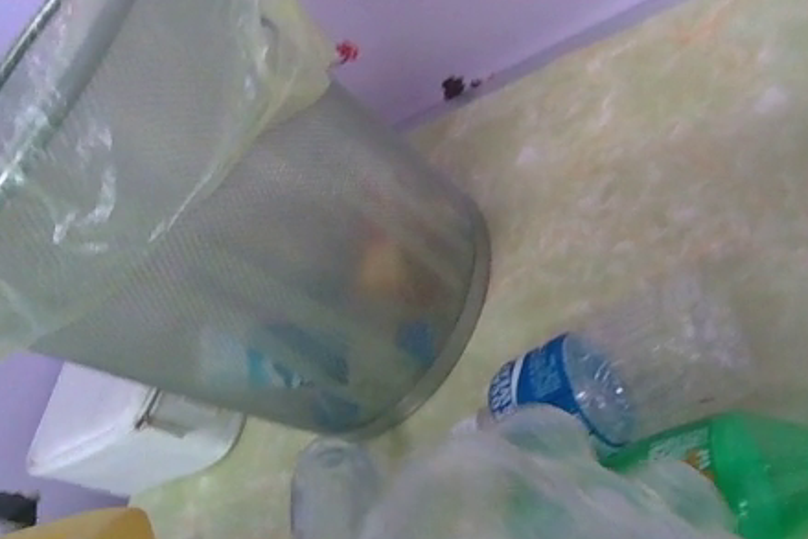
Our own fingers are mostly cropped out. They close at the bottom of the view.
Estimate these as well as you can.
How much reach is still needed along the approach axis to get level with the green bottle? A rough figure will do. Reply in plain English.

The along-axis distance from the fingertips to the green bottle works out to 14 cm.

